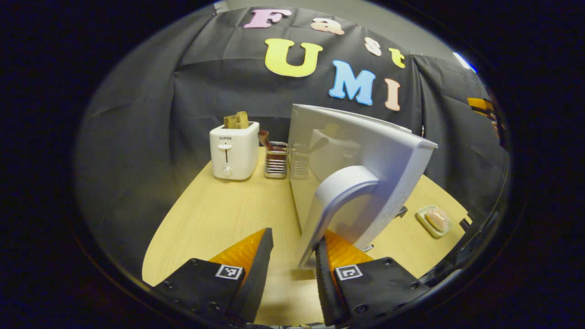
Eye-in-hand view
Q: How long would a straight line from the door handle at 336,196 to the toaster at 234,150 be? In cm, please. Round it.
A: 37
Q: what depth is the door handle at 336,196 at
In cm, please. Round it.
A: 9
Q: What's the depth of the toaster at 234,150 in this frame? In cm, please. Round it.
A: 39
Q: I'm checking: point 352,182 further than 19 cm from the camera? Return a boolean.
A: false
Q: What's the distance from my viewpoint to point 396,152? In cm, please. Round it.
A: 8
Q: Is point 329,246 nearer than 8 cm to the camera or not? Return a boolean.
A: false
